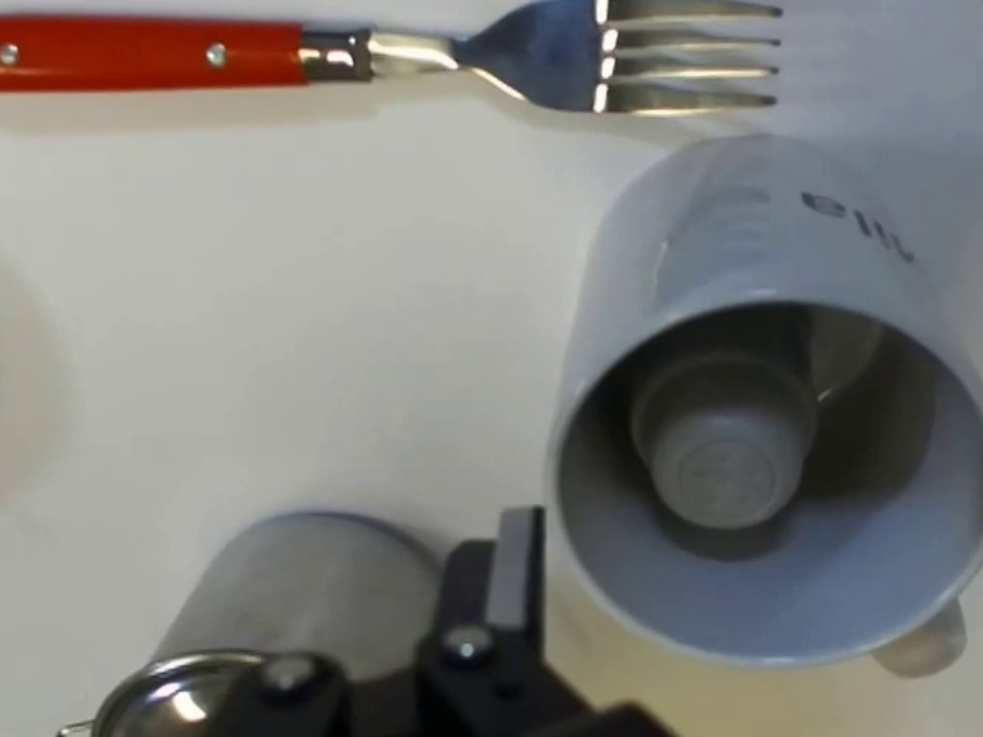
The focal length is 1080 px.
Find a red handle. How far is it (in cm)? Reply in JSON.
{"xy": [21, 52], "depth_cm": 25.0}
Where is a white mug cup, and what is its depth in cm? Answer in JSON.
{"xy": [743, 230], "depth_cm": 20.3}
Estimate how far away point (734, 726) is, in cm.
35.2
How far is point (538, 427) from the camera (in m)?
0.303
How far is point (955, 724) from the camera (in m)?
0.346
